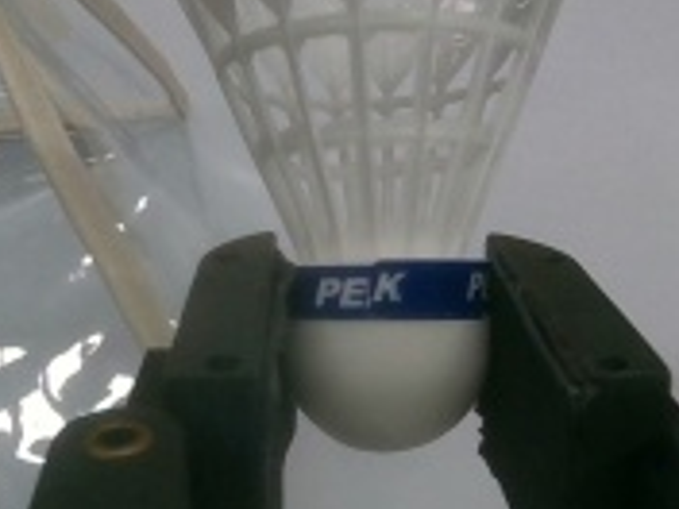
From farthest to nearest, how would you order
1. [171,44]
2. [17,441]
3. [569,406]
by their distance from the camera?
[171,44]
[17,441]
[569,406]

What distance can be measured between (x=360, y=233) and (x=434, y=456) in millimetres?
289

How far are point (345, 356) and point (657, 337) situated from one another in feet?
1.175

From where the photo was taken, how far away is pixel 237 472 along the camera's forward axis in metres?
0.076

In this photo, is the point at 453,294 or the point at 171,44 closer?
the point at 453,294

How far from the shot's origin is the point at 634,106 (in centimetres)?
46.5

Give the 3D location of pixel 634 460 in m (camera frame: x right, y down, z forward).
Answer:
(0.026, 0.019, 0.076)

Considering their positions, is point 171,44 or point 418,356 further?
point 171,44

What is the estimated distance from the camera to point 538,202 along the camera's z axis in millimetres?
425

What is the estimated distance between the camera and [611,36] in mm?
477

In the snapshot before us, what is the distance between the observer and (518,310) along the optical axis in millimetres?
88

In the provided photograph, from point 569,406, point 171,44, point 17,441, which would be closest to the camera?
point 569,406

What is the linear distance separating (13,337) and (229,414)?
0.933 feet

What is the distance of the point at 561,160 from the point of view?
43.8cm

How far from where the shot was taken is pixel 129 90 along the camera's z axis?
0.379 meters

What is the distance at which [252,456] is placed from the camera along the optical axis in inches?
2.98

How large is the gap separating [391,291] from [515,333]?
14 millimetres

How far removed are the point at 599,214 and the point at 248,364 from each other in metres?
0.384

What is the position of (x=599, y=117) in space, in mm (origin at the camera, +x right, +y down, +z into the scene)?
(139, -73, 455)

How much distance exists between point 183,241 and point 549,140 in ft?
0.657

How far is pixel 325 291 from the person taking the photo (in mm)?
94

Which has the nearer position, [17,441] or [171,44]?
[17,441]

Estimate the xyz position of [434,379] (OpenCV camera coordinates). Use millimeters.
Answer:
(10, 14, 94)
